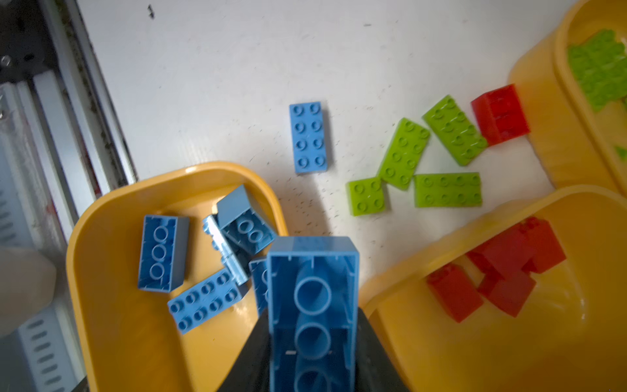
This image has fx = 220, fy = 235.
- Toward the light blue lego at 201,302: must the small red studded plastic brick at 451,286 shift left or right in the frame?
= left
- The blue brick at 164,237 remains still. In the picture, must the light blue lego at 201,302 travel down or up to get to it?
= up
- Going by the photo, to move the blue brick at 164,237 to where the small red studded plastic brick at 451,286 is, would you go right or left?
= right
- Is a finger opening of 1cm wide enough for the light blue lego at 201,302? (yes/no)
= no
